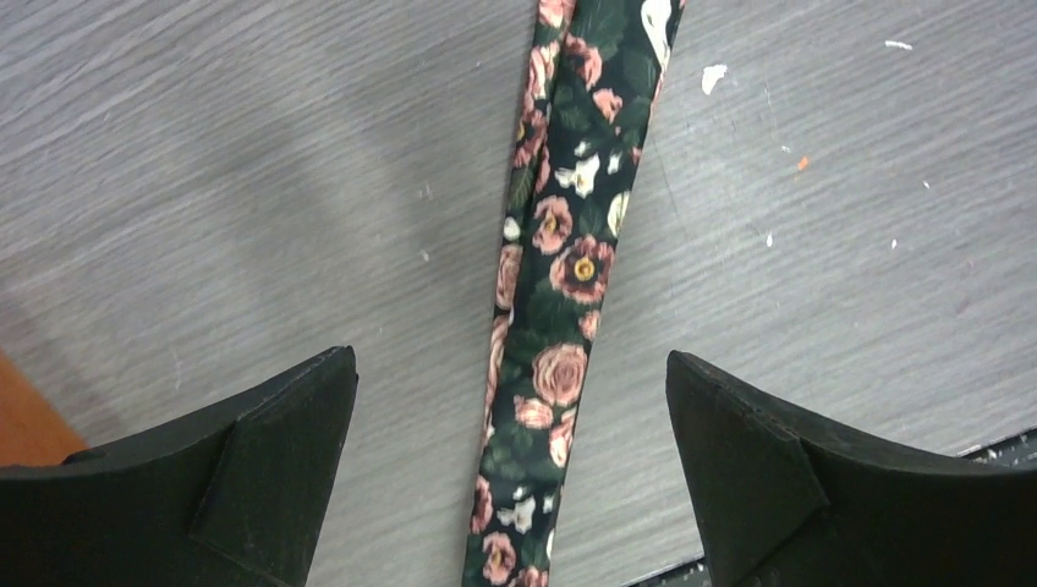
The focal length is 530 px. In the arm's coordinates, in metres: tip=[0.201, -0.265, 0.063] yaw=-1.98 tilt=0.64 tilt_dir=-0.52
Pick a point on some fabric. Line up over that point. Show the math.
Fabric: at (603, 39)
Going straight down, the gripper lands at: (501, 316)
Error right in the image ≈ 0.031 m
Error up in the image ≈ 0.091 m
Image right, in the arm's axes = (cos(yaw), sin(yaw)) = (cos(-1.98), sin(-1.98)) = (-0.398, -0.917)
Image up, in the arm's axes = (-sin(yaw), cos(yaw)) = (0.917, -0.398)
Move = error right × image right + error up × image up = 0.031 × (-0.398, -0.917) + 0.091 × (0.917, -0.398) = (0.071, -0.065) m
Target = tip + move = (0.201, -0.265) + (0.071, -0.065) = (0.272, -0.330) m
Length of the move = √(0.071² + (-0.065)²) = 0.096 m
Lined up to begin with (within 0.02 m)? 0.096 ≥ 0.02, so no
